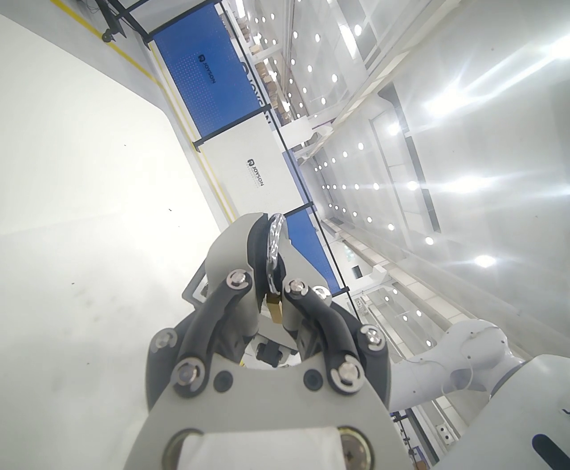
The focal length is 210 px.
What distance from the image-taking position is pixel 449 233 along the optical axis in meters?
3.660

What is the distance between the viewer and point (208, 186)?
2.892 m

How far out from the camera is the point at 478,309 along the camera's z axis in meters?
3.637

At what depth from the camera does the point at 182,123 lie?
2759 mm

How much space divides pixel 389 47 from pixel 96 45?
148.50 inches

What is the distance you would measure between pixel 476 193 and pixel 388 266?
3.252 meters

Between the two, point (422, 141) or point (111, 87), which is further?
point (422, 141)

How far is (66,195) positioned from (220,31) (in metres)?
3.376

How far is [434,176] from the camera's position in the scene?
3.452m

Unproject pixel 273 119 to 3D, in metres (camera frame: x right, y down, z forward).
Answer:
(-0.043, -1.497, 2.743)

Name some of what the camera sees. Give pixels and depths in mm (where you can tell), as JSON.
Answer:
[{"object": "table", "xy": [88, 147], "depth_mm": 279}, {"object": "silver shackle", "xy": [271, 250]}]

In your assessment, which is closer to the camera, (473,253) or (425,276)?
(473,253)

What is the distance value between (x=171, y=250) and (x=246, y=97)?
9.581ft

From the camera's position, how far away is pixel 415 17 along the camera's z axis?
95.97 inches

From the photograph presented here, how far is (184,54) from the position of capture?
8.335ft

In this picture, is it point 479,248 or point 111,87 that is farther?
point 479,248

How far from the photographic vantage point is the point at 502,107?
2.097 m

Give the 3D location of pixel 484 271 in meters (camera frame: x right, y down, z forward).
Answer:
(3.372, 0.597, 3.255)
